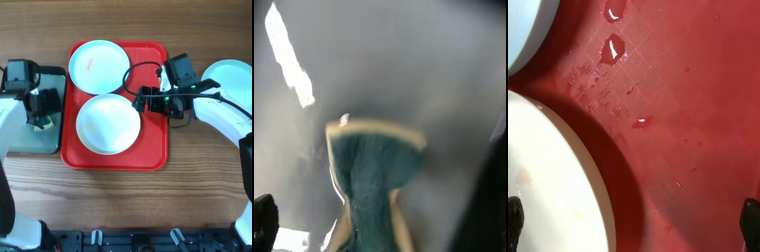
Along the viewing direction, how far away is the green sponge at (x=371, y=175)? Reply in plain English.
Estimated at 4.3 inches.

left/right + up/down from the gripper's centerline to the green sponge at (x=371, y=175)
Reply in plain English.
Jog 0.3 inches to the left and 0.1 inches up.

